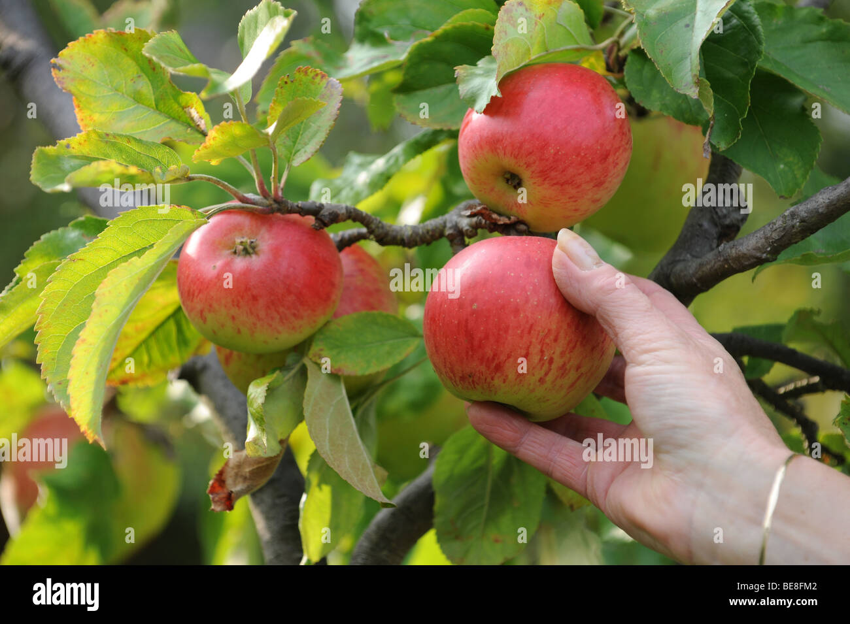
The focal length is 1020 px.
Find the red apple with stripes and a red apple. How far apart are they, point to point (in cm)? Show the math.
Red apple with stripes: pixel (258, 281), depth ≈ 41.0 cm
Red apple: pixel (512, 329), depth ≈ 39.1 cm
Gap in the image plane ≈ 10.2 cm
Depth gap = 41.0 − 39.1 = 1.9 cm
Total distance = √(gap in the image plane² + depth gap²) = √(10.2² + 1.9²) = 10.4 cm
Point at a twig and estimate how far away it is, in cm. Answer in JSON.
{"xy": [407, 233], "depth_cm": 44.9}
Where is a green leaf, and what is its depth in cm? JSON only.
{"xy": [116, 317], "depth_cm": 36.9}
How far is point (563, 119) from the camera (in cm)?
39.7
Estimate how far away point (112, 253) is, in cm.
38.9
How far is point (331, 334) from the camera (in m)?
0.437
